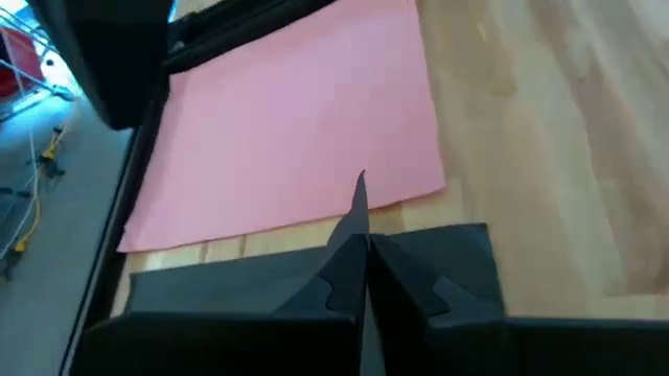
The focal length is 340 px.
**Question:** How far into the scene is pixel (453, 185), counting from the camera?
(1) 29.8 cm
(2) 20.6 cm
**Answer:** 2

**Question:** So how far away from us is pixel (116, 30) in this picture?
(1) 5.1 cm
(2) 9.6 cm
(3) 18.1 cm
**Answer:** 2

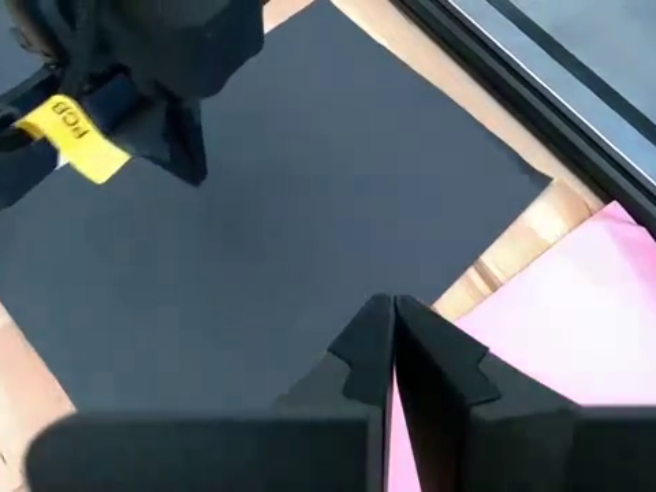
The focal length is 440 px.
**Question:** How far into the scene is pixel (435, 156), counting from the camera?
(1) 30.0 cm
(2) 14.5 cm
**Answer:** 1

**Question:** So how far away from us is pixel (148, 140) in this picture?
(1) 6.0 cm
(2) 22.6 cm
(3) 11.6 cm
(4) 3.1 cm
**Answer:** 2

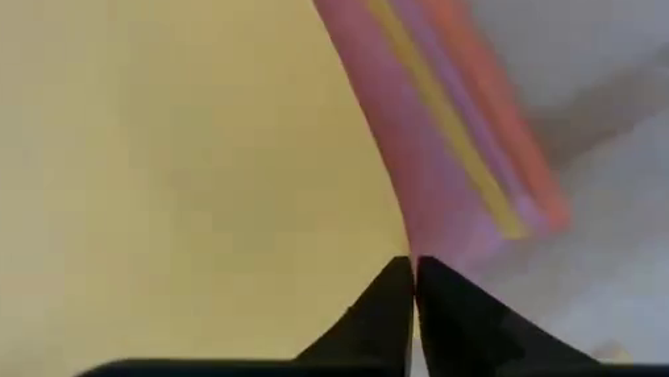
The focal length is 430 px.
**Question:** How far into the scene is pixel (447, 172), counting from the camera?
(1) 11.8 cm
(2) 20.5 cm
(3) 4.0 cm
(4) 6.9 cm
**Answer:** 1

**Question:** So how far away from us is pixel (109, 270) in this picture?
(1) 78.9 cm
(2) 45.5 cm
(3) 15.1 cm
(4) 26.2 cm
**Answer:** 3

